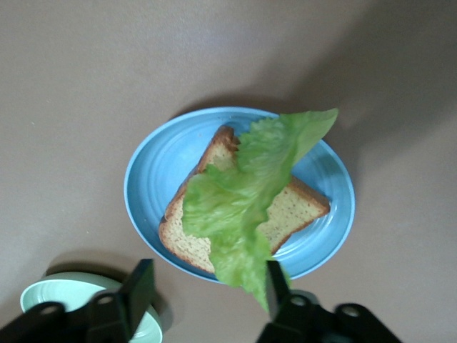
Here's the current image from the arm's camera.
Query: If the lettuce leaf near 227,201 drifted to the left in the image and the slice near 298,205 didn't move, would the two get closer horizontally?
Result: no
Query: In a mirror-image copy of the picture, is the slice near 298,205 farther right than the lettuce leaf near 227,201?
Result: no
